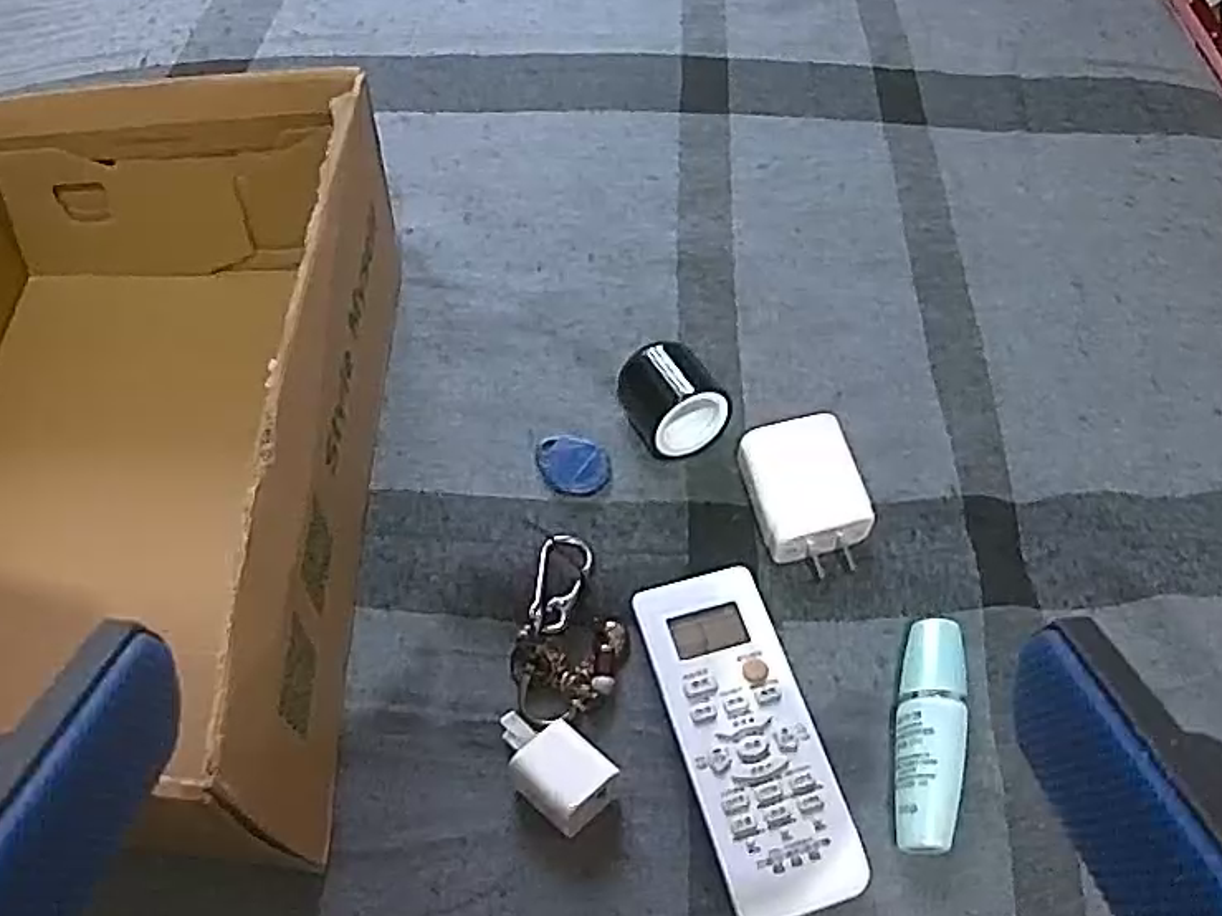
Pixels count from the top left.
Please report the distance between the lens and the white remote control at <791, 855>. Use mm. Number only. 302
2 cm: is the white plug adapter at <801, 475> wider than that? Yes.
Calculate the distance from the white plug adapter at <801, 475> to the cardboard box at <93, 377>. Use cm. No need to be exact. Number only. 33
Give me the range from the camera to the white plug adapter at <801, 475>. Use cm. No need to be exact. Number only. 39
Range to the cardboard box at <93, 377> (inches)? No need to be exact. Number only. 18
